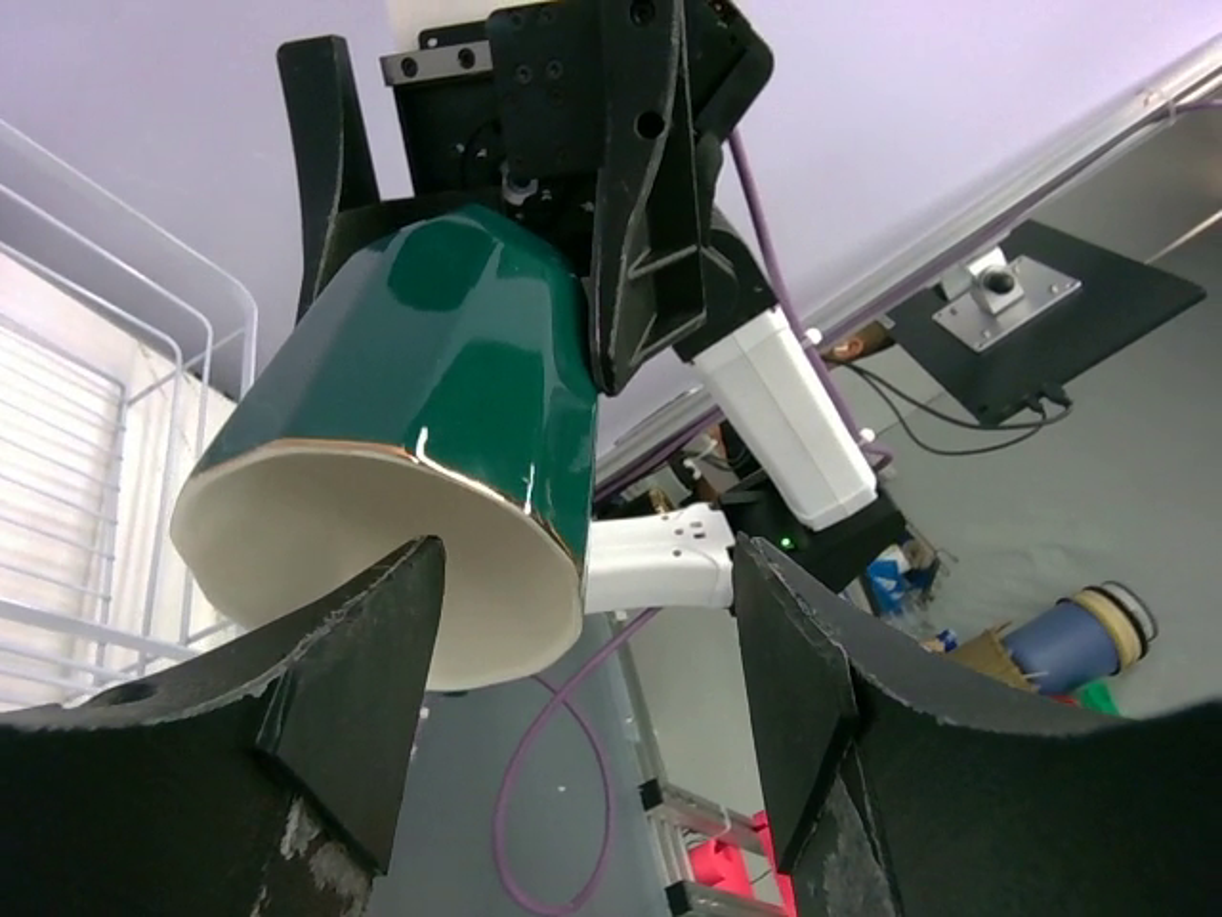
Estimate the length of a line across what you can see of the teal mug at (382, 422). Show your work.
True span ≈ 7.3 cm
Endpoints: (257, 380), (591, 494)
Span in pixels = √((591 − 257)² + (494 − 380)²) = 353 px
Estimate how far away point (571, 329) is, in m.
0.189
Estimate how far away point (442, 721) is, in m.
0.647
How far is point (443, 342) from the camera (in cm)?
14.9
